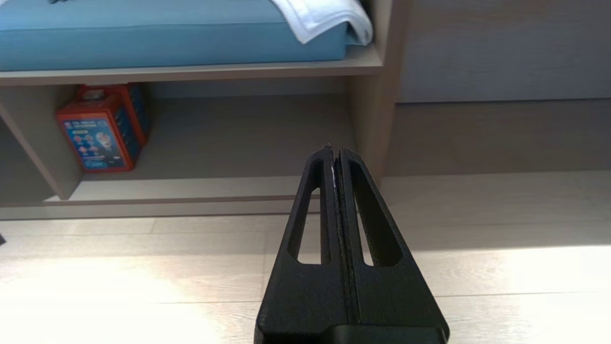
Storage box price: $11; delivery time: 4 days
Operator: From where this photo was taken, how far away is pixel x=188, y=289?
Robot: 31.8in.
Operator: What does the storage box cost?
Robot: $11
Operator: Estimate how far from the lens the pale floor at x=498, y=263 is.
Robot: 33.3in.
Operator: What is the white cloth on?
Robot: The white cloth is on the blue cushion.
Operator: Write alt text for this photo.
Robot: A black gripper in front of a low wooden bench with a blue cushion and an open compartment underneath.
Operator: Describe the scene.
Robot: A black gripper with two slotted fingers points toward a low wooden unit on a pale wood floor. The unit has a blue cushion with a white cloth on top, and an open compartment below holding red packages. Bright light falls across parts of the floor.
Operator: From where this photo was taken, how far away is pixel x=473, y=34?
Robot: 45.9in.
